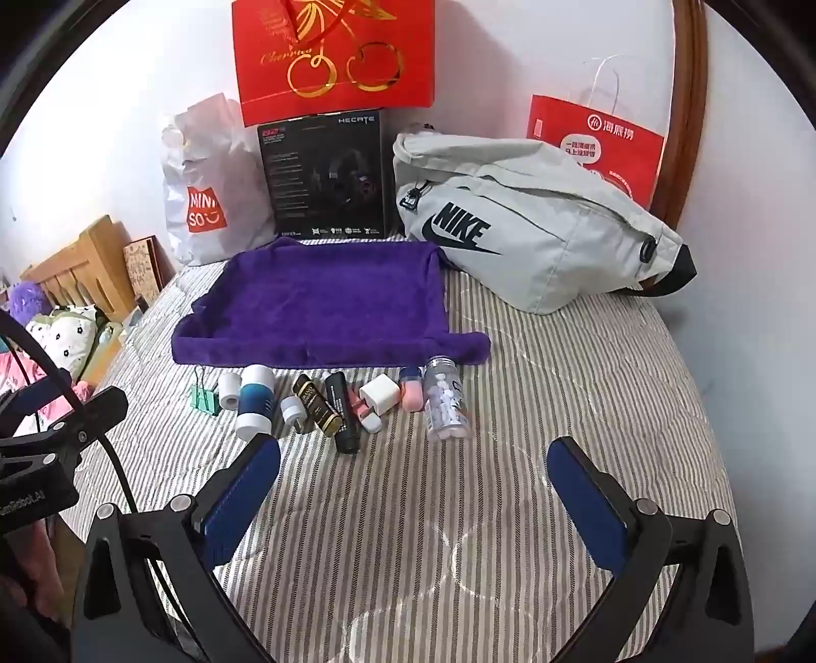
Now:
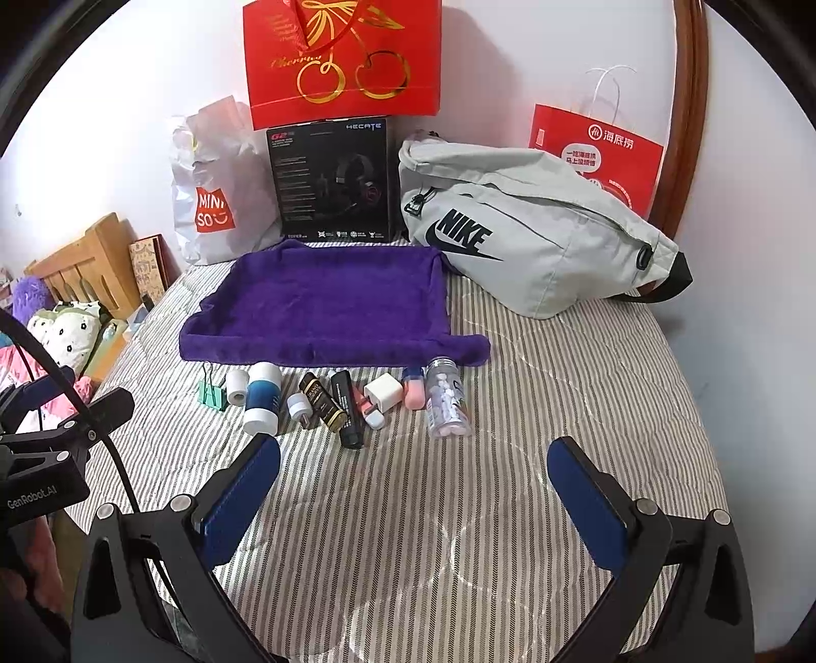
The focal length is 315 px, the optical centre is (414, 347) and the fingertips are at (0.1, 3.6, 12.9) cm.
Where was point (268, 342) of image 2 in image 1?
[261, 343]
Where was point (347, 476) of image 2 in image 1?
[344, 482]
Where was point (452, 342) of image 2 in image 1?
[450, 340]
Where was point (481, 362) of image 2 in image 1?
[481, 361]
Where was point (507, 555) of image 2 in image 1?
[510, 562]
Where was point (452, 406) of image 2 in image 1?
[451, 407]
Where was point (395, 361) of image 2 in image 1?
[392, 361]
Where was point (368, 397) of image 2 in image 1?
[364, 399]
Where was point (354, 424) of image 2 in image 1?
[349, 428]
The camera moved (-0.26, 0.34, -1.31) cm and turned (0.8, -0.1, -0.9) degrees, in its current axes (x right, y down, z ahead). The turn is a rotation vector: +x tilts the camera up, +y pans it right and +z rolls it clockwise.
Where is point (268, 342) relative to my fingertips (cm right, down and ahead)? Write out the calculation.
Same point in image 1: (261, 343)
Lens distortion: small
With the camera's turn undone = (261, 343) rotated by (-0.8, 0.1, 0.9) degrees = (262, 345)
Parallax in x = 262 - 268 = -6 px, too small to triangulate
Depth by eye ≈ 32.3 cm
Right of the camera ≈ -16.4 cm
Down from the camera ≈ -0.5 cm
Offset = (right, down, depth) - fingertips = (-16.4, -0.5, 32.3) - (0.1, 3.6, 12.9) = (-16.5, -4.1, 19.4) cm
Between the fingers? no
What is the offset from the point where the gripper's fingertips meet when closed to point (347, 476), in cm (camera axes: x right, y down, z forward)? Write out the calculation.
Same point in image 1: (344, 482)
Lens distortion: too large to triangulate
Depth by eye ≈ 25.6 cm
Right of the camera ≈ -5.9 cm
Down from the camera ≈ 11.4 cm
Offset = (right, down, depth) - fingertips = (-5.9, 11.4, 25.6) - (0.1, 3.6, 12.9) = (-6.0, 7.8, 12.7) cm
Between the fingers? no
